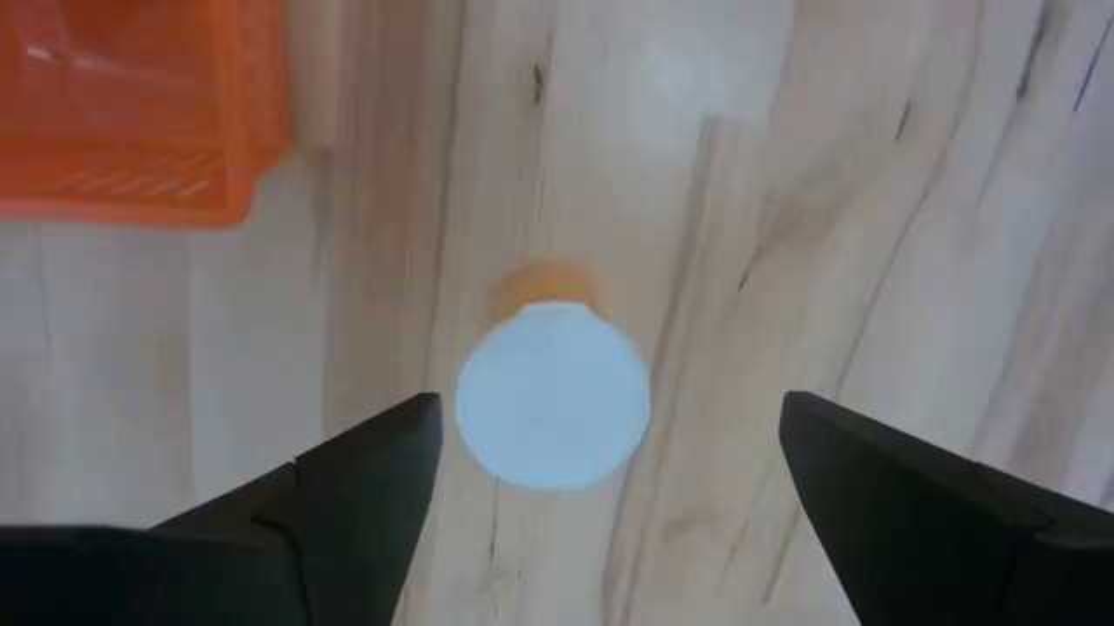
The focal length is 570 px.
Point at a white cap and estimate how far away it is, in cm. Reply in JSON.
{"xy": [554, 379], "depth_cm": 12.7}
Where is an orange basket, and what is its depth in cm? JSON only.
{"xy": [145, 110], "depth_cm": 16.4}
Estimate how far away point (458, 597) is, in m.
0.22
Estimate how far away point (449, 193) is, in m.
0.18
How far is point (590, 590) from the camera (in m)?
0.23
